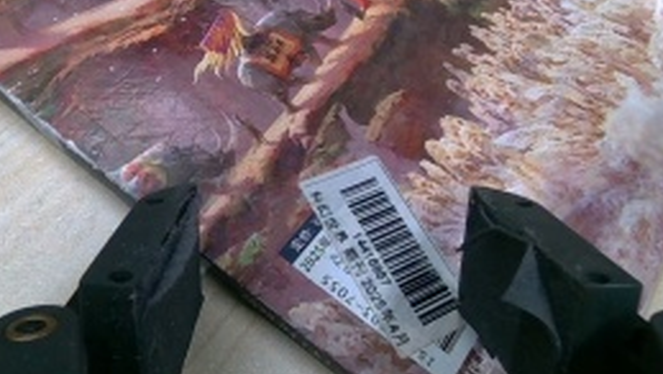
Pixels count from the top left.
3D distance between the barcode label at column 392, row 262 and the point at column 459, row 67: 5.6cm
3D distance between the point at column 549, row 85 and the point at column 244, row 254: 9.0cm
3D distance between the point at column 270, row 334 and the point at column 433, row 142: 5.8cm
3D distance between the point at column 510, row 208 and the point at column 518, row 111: 5.8cm
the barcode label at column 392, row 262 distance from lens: 11.6cm
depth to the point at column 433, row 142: 13.2cm
